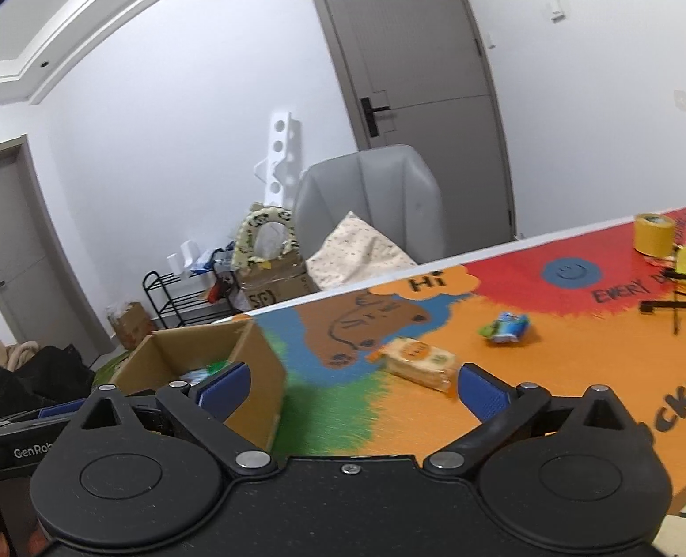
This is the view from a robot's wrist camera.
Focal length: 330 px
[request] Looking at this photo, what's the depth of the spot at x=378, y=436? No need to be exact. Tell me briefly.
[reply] Estimated at 0.3 m.
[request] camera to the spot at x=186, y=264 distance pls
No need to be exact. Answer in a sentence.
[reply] It's about 2.0 m away.
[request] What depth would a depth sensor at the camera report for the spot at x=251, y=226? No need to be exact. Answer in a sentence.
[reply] It's 1.6 m away.
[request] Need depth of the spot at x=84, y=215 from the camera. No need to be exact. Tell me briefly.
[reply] 2.0 m, roughly.
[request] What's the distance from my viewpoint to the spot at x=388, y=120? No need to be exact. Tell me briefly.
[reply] Looks like 1.7 m.
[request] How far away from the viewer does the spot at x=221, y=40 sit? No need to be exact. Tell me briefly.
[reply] Maybe 1.5 m.
